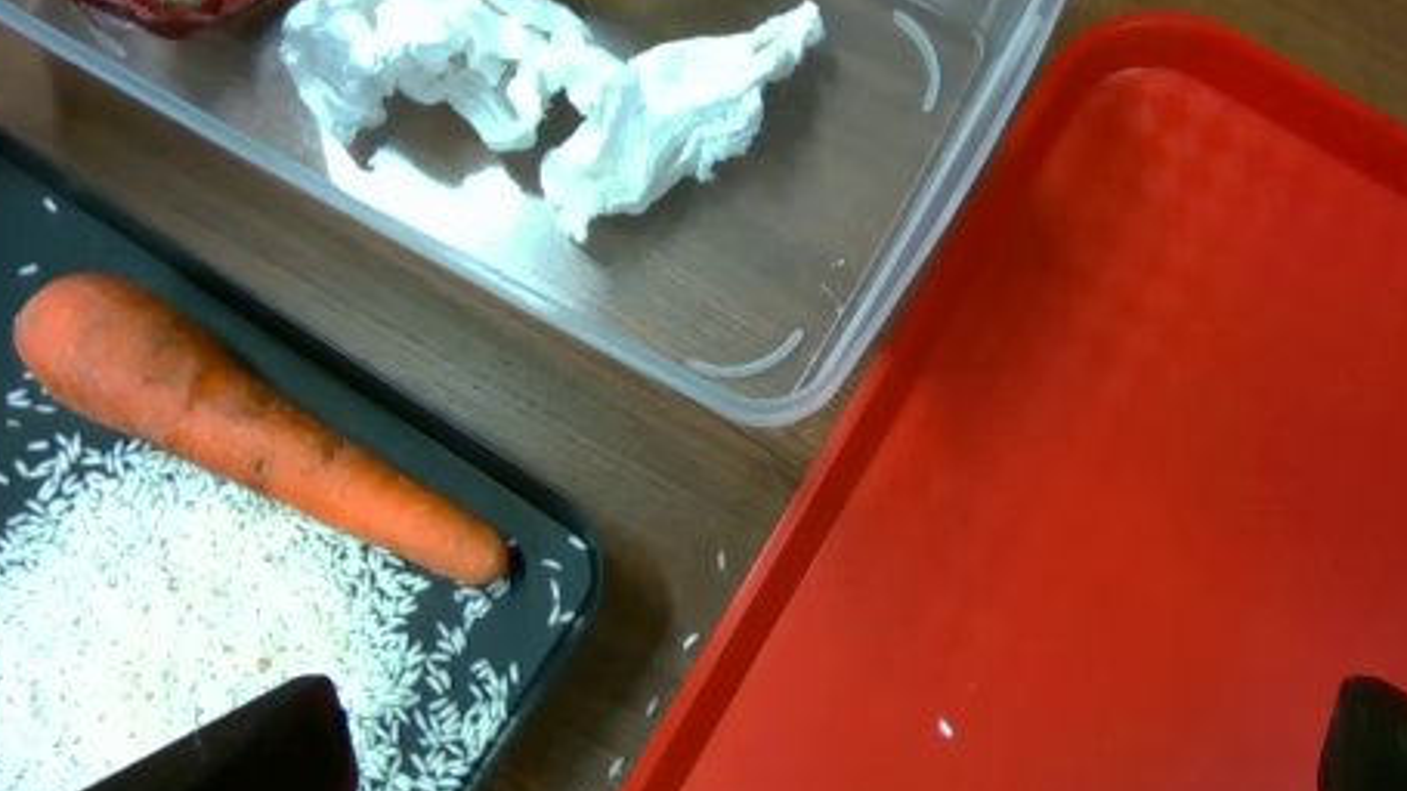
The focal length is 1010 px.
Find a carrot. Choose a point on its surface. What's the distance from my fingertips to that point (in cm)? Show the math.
Where the fingertips would meet: pixel (834, 732), depth ≈ 9.5 cm
Carrot: pixel (119, 356), depth ≈ 27.6 cm
Forward = object depth - fingertip depth = 27.6 - 9.5 = 18.1 cm
Right of the fingertips ≈ -20.1 cm
Down from the fingertips ≈ -3.9 cm
Straight-line distance = √(forward² + right² + down²) = √(18.1² + (-20.1)² + (-3.9)²) = 27.3 cm
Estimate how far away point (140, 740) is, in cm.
28.6
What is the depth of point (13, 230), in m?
0.315
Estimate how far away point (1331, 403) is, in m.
0.333
